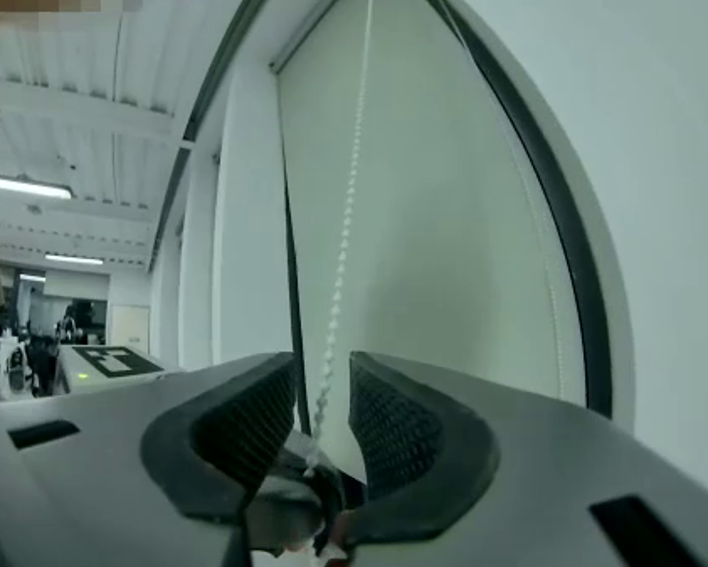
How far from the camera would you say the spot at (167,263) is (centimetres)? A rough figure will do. around 265 cm
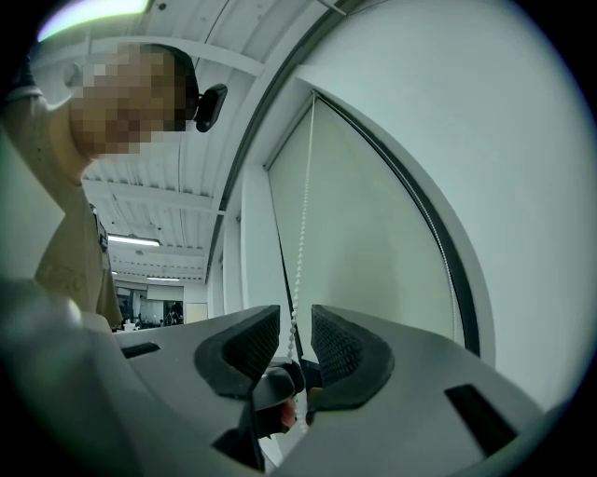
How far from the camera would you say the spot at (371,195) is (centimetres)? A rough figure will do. around 42 cm
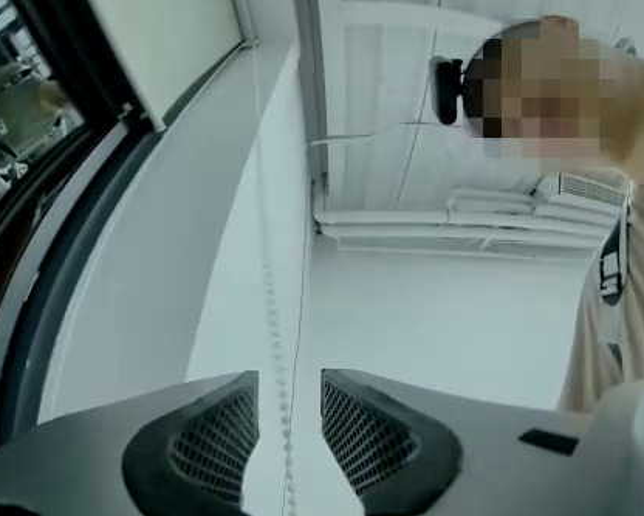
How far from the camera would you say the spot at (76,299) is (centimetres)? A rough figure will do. around 23 cm
